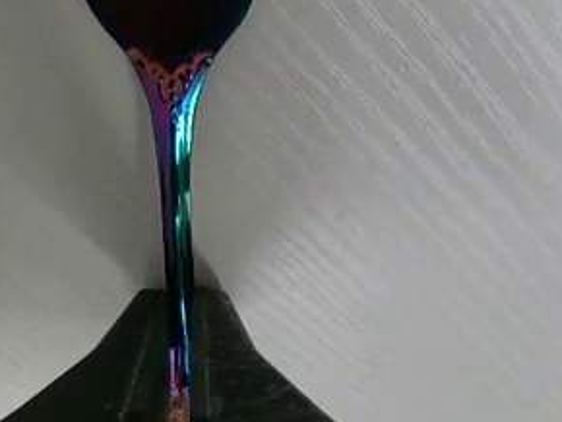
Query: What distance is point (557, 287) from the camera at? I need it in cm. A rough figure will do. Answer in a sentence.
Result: Its depth is about 15 cm.
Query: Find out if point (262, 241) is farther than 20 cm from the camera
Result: no
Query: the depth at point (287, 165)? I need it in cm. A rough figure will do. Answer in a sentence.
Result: The depth is 13 cm.
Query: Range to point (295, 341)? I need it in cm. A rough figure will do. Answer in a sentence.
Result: Its depth is about 15 cm.
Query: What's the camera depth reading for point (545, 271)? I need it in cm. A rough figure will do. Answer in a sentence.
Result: I'd estimate 14 cm.
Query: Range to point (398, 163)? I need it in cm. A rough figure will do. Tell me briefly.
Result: Close to 13 cm.
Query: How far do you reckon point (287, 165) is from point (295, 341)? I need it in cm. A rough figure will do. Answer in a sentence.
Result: It comes to 4 cm.
